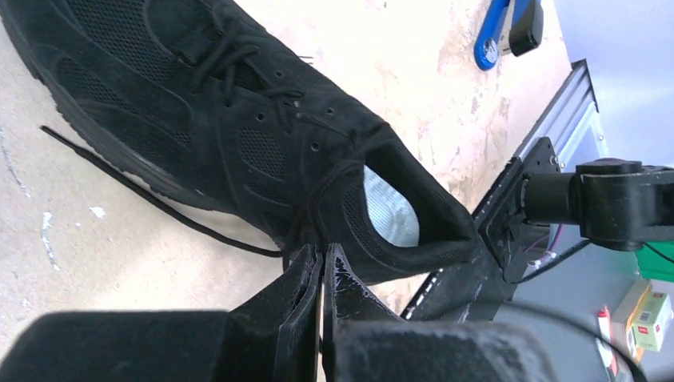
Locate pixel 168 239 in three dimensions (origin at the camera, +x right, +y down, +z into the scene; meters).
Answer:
(-0.103, 0.030, 0.210)

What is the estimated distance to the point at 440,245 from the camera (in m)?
0.192

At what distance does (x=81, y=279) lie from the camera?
18.5cm

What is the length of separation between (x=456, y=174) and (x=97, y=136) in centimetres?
32.3

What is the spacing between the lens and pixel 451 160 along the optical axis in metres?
0.368

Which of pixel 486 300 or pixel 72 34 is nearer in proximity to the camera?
pixel 72 34

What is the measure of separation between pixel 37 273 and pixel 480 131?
0.408 meters

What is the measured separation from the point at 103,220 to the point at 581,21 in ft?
2.173

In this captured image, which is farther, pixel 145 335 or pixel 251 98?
pixel 251 98

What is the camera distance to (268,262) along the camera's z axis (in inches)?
9.73

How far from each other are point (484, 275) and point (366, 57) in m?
0.276

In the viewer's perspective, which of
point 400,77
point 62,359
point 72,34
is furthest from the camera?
point 400,77

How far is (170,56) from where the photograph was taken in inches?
5.77

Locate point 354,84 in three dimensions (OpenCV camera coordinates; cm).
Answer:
(1.5, -9.0, 29.2)

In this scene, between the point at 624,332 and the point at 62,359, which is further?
the point at 624,332

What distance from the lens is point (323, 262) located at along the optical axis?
0.119 meters

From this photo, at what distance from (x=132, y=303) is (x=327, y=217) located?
127 millimetres

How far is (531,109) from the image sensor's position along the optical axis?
47.1cm

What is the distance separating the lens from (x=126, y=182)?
19.6 cm

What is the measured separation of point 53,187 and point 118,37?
91mm

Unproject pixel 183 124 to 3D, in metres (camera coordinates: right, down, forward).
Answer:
(-0.070, -0.030, 0.158)

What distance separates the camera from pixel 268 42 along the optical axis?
17.0cm

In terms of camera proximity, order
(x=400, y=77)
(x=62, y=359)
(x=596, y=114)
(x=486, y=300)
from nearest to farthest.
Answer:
(x=62, y=359), (x=400, y=77), (x=486, y=300), (x=596, y=114)
